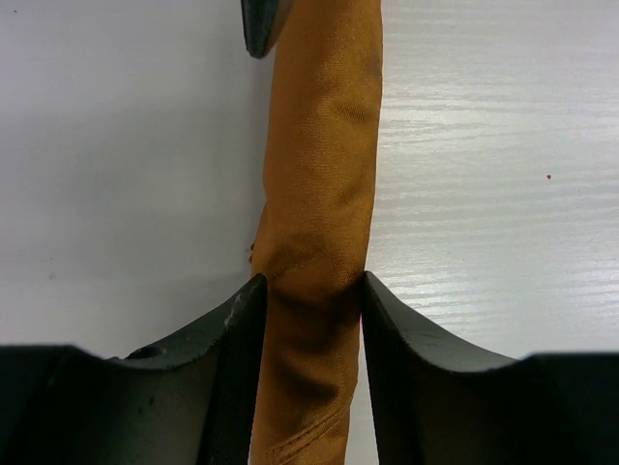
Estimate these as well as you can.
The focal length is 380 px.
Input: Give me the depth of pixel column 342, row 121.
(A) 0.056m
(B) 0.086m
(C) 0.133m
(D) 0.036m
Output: C
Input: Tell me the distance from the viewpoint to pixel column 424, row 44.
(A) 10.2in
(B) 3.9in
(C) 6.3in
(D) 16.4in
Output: C
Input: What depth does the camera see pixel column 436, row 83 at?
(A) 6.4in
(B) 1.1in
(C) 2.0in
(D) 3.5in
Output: A
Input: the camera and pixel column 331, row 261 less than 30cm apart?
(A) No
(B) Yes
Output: B
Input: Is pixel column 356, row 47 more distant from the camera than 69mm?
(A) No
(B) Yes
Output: B
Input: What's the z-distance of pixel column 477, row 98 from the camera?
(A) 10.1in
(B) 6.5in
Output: B
